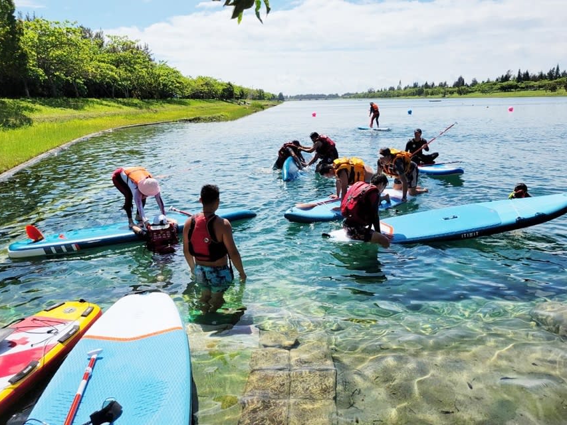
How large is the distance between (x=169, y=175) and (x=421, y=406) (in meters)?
13.8

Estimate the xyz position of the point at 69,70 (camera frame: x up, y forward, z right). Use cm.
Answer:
(1658, 4658, -2499)

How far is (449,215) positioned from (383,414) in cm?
604

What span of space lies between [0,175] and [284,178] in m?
10.8

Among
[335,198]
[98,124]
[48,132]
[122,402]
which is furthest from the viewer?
[98,124]

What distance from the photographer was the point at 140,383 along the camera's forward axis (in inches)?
150

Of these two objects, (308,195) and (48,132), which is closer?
(308,195)

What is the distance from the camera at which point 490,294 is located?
6.23 meters

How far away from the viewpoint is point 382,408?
155 inches

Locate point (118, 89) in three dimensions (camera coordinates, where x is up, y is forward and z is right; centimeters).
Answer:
(1873, 6074, -2515)

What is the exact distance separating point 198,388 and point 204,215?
7.03 ft

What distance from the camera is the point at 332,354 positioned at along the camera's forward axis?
190 inches

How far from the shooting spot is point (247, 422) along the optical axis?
3.72 metres

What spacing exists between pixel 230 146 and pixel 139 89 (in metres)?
44.1

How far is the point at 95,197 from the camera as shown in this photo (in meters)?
13.1

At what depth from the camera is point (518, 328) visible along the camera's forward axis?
17.3ft

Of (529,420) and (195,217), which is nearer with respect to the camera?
(529,420)

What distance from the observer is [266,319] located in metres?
5.73

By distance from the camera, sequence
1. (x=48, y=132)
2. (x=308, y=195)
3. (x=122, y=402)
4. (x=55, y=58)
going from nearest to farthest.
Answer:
(x=122, y=402) → (x=308, y=195) → (x=48, y=132) → (x=55, y=58)

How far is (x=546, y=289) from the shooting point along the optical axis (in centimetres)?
630

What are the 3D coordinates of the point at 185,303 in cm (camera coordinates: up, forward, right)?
(-144, 631, -155)

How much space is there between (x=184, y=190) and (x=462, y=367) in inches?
445
